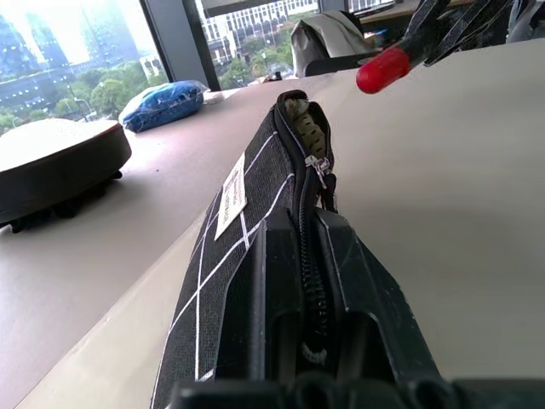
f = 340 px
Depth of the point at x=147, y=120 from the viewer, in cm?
The depth is 63.4cm.
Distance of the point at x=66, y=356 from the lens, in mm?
Its depth is about 200mm.
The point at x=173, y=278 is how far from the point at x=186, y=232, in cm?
About 5.5cm, straight-line.
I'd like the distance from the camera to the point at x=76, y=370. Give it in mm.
About 190mm from the camera.
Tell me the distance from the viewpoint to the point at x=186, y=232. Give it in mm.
It's roughly 286mm from the lens.
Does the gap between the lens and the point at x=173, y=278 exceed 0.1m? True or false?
true
